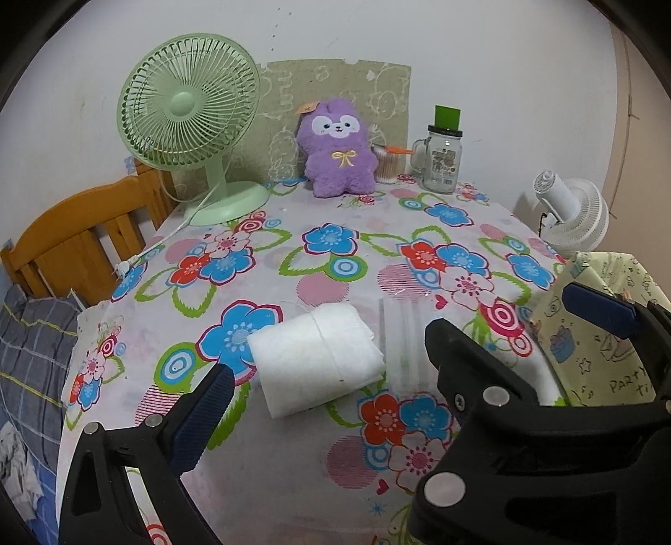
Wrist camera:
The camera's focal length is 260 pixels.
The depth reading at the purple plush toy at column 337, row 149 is 41.3 cm.
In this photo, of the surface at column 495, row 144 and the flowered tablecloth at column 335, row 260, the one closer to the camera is the flowered tablecloth at column 335, row 260.
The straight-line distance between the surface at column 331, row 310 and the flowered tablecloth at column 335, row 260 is 11.2 cm.
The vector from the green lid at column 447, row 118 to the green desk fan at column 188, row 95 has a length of 44.8 cm.
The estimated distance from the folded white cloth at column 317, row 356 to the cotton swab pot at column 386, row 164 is 45.5 cm.
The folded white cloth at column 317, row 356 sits 17.7 cm from the camera.
